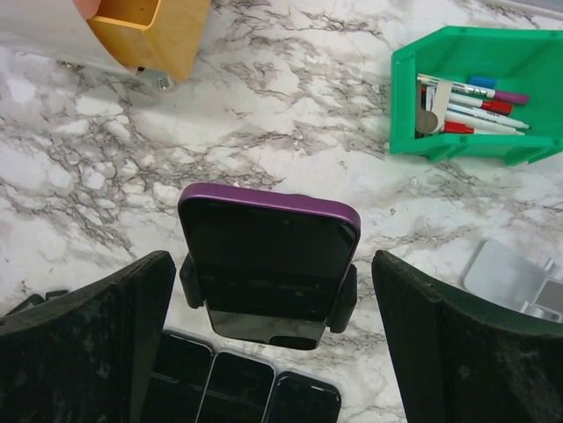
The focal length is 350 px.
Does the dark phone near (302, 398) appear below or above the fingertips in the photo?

below

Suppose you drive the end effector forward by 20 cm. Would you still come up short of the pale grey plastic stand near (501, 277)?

no

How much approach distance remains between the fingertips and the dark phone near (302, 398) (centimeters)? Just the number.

0.7

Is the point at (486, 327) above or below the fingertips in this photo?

below

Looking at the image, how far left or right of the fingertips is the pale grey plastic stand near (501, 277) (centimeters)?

right by 25.4

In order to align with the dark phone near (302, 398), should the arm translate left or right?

right

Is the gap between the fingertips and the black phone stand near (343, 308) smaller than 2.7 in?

yes

